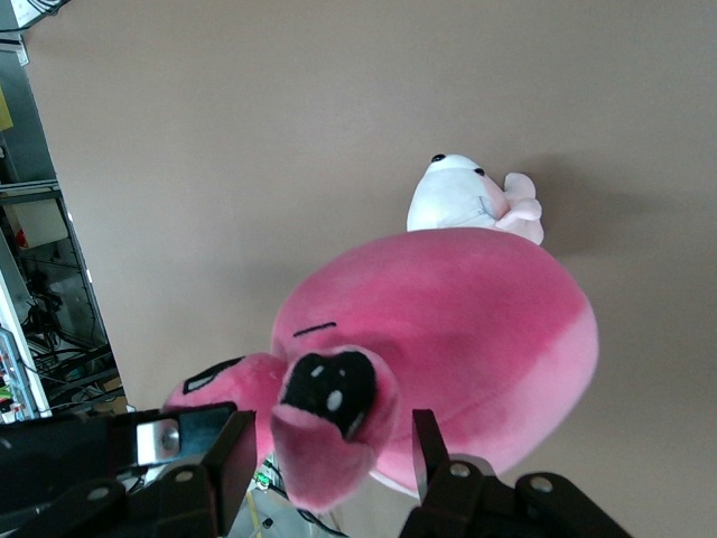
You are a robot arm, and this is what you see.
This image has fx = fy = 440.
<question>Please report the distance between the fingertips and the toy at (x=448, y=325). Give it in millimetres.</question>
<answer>roughly 67 mm</answer>
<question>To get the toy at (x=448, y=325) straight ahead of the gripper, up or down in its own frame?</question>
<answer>up</answer>
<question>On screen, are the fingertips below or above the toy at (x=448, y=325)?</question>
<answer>below</answer>
